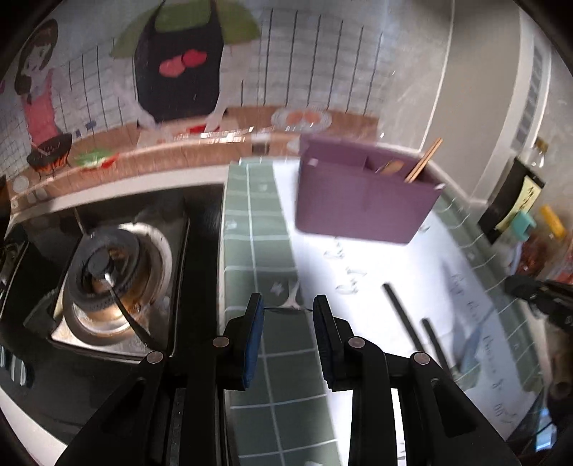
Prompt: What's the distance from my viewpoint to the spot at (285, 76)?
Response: 12.1 inches

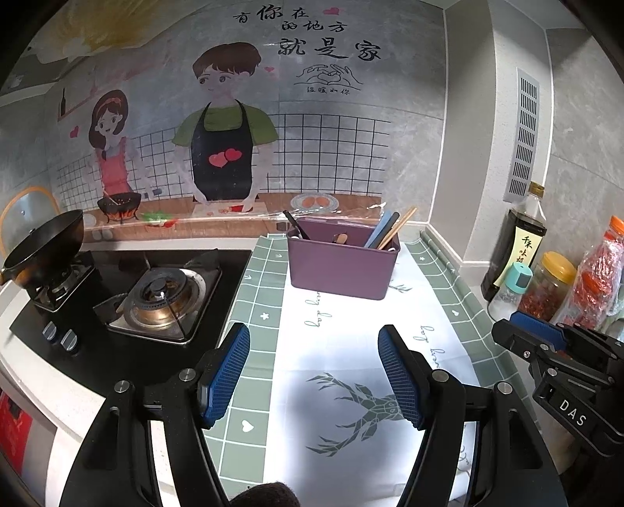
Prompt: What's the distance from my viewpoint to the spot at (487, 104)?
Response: 11.2 inches

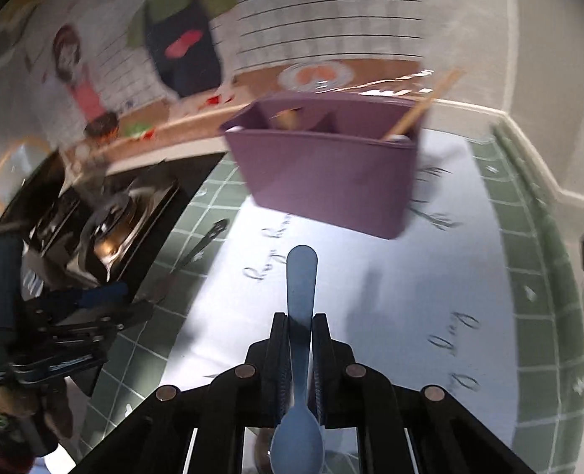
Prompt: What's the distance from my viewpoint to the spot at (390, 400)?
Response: 2.3 inches

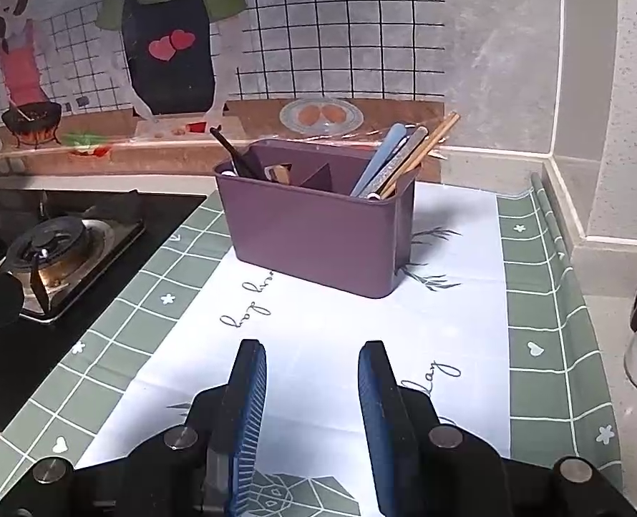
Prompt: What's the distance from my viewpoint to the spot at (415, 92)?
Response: 20.7 inches

